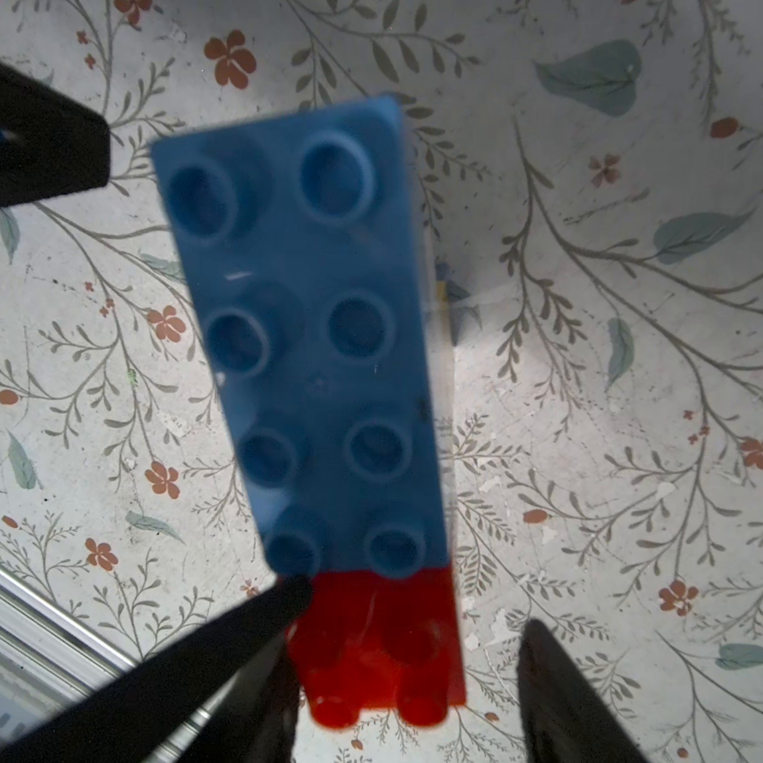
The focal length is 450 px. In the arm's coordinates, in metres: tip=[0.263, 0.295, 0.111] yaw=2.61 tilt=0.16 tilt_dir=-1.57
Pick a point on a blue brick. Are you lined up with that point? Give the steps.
Blue brick: at (321, 330)
Going straight down, the gripper lands at: (416, 644)
Offset right in the image ~ -0.012 m
Offset up in the image ~ 0.066 m
Image right, in the arm's axes = (cos(yaw), sin(yaw)) = (cos(2.61), sin(2.61)) = (-0.862, 0.507)
Image up, in the arm's axes = (-sin(yaw), cos(yaw)) = (-0.507, -0.862)
Move = offset right * image right + offset up * image up = -0.012 * (-0.862, 0.507) + 0.066 * (-0.507, -0.862) = (-0.023, -0.063) m
New position = tip + move = (0.263, 0.295) + (-0.023, -0.063) = (0.240, 0.232) m
Distance to move = sqrt((-0.023)**2 + (-0.063)**2) = 0.067 m
Lined up (within 0.02 m)? 0.067 >= 0.02, so no
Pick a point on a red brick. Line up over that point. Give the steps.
Red brick: at (383, 648)
Going straight down, the gripper lands at: (416, 644)
Offset right in the image ~ -0.005 m
Offset up in the image ~ 0.012 m
Image right, in the arm's axes = (cos(yaw), sin(yaw)) = (cos(2.61), sin(2.61)) = (-0.862, 0.507)
Image up, in the arm's axes = (-sin(yaw), cos(yaw)) = (-0.507, -0.862)
Move = offset right * image right + offset up * image up = -0.005 * (-0.862, 0.507) + 0.012 * (-0.507, -0.862) = (-0.002, -0.013) m
New position = tip + move = (0.263, 0.295) + (-0.002, -0.013) = (0.261, 0.282) m
Distance to move = sqrt((-0.002)**2 + (-0.013)**2) = 0.013 m
Lined up to begin with (within 0.02 m)? 0.013 < 0.02, so yes
